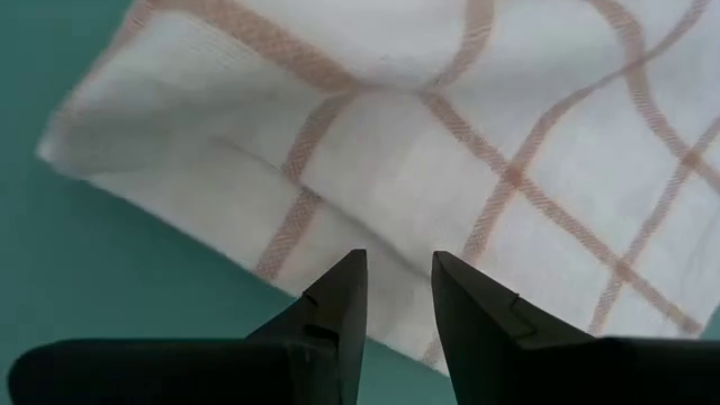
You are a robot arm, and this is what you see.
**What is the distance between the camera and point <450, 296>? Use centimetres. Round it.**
The camera is 9 centimetres from point <450, 296>.

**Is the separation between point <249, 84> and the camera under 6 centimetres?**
No

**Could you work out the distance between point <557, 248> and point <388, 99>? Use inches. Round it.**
roughly 4 inches

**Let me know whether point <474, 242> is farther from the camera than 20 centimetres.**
No

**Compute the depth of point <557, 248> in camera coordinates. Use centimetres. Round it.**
I'd estimate 15 centimetres.

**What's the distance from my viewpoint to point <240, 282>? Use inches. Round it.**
It's roughly 5 inches from the lens.

